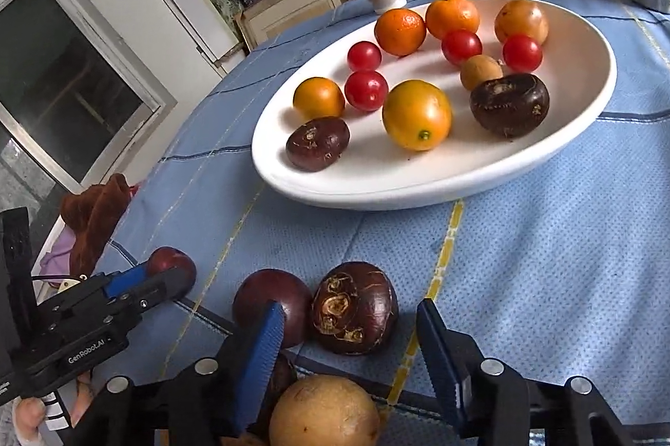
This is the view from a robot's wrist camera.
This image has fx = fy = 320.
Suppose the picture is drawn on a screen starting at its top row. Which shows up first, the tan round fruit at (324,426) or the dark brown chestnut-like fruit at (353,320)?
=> The dark brown chestnut-like fruit.
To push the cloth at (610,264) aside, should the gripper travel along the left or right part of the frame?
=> Right.
